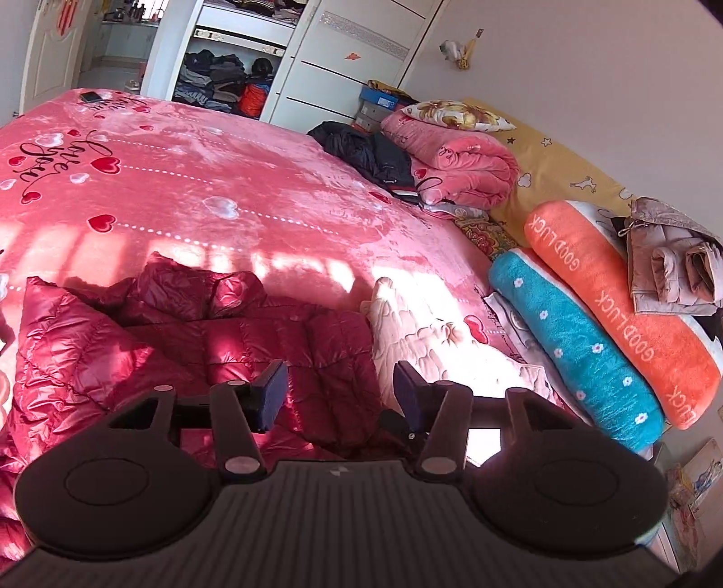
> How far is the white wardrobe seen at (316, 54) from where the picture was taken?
1847 mm
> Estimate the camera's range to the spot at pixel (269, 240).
636 mm
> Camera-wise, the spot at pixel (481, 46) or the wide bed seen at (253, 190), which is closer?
the wide bed seen at (253, 190)
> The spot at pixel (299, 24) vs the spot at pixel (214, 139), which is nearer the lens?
the spot at pixel (214, 139)
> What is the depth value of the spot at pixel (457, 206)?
1205 mm
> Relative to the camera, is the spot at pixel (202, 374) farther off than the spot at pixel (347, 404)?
no
